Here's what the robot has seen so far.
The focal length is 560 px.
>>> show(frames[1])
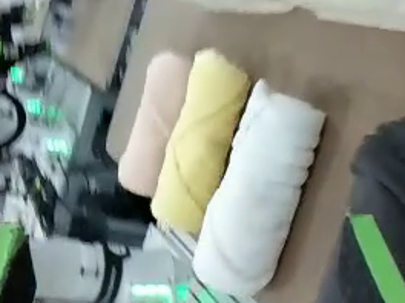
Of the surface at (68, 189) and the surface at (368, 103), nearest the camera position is the surface at (368, 103).
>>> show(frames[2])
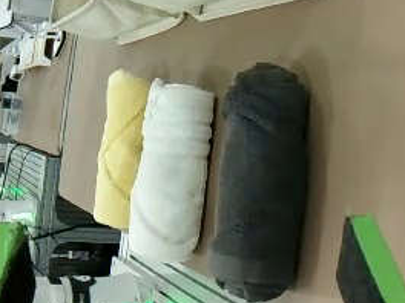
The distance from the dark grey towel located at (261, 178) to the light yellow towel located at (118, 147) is 349 mm.
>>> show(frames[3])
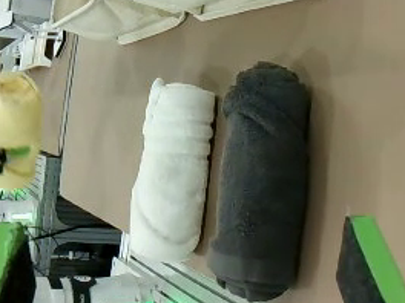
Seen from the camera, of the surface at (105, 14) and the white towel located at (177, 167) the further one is the surface at (105, 14).
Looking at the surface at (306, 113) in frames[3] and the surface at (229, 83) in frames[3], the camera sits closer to the surface at (306, 113) in frames[3].
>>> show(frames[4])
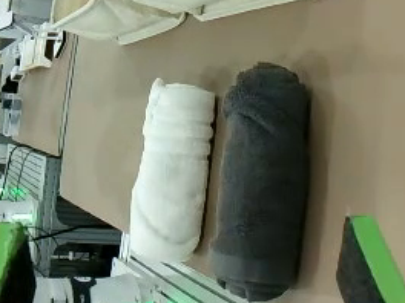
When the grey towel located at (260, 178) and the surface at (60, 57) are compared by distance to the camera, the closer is the grey towel located at (260, 178).
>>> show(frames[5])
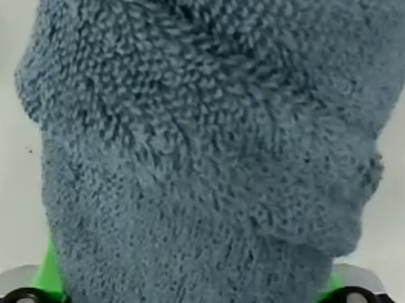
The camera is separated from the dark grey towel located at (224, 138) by 83 mm.
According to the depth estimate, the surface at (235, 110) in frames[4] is 497 mm from the camera.
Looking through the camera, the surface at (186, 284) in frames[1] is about 1048 mm away.
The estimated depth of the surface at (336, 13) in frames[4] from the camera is 495 mm.
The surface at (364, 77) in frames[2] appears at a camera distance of 454 mm.
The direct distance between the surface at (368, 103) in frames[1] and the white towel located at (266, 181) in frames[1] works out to 124 mm.
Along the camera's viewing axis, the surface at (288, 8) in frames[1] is 661 mm out.
